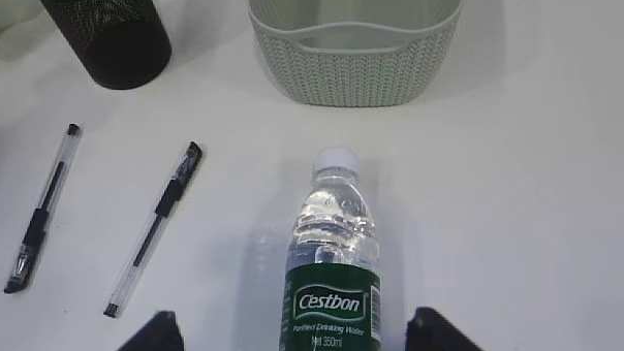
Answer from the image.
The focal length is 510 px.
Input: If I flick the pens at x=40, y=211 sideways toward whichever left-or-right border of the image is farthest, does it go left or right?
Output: right
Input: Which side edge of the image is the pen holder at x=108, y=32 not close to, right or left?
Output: right
